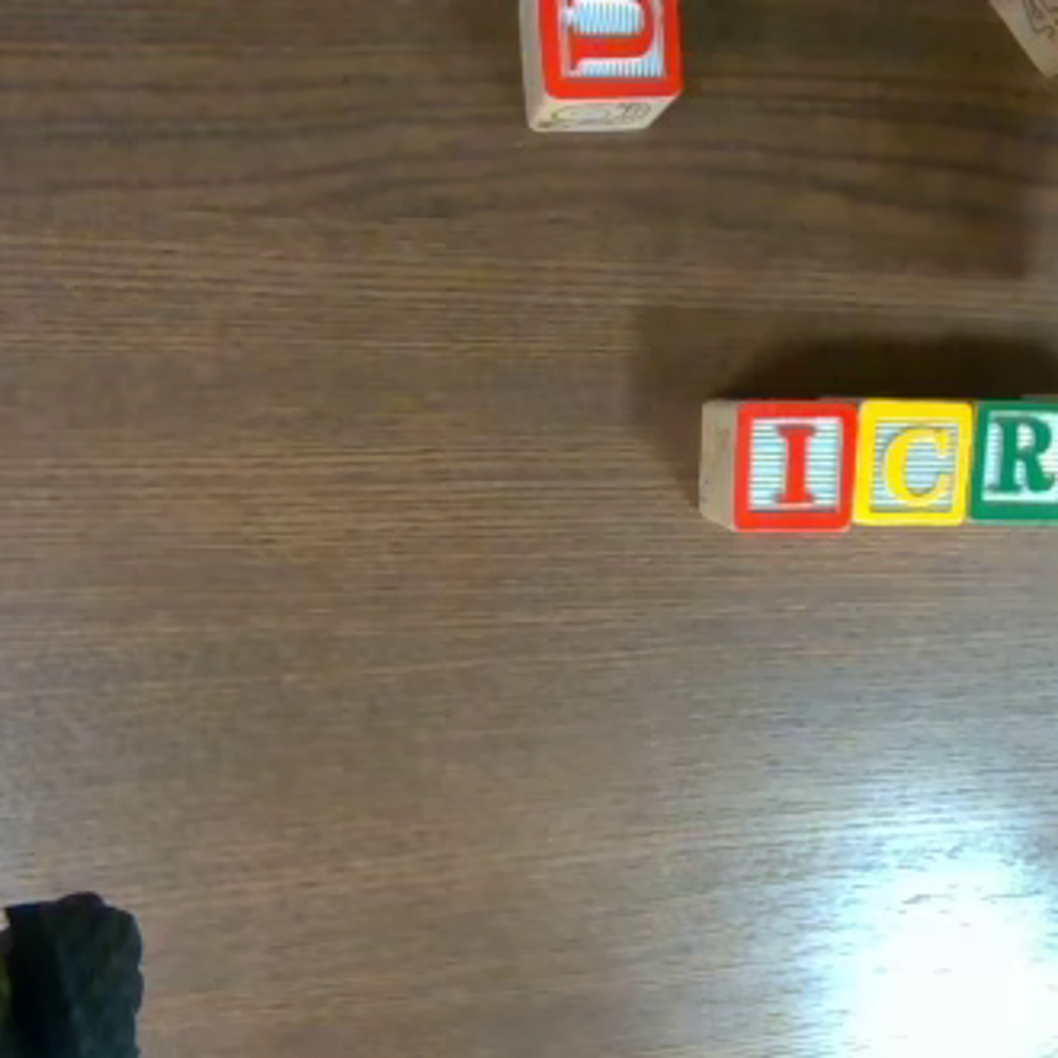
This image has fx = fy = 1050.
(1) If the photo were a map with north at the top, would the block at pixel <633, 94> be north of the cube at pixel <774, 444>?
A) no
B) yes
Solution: B) yes
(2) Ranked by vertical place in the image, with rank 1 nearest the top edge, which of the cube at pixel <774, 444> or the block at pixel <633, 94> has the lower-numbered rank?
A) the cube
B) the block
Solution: B) the block
